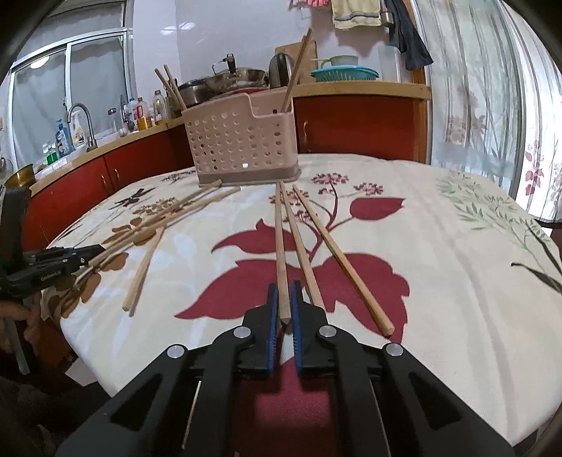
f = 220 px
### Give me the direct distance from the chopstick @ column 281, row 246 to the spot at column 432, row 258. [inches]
5.0 in

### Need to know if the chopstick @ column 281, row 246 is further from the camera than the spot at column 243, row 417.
yep

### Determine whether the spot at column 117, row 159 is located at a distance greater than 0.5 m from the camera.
yep

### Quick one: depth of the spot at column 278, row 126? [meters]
0.275 m

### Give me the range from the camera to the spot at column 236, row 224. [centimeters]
23.0 cm

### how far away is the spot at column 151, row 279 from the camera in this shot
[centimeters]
16.4 cm

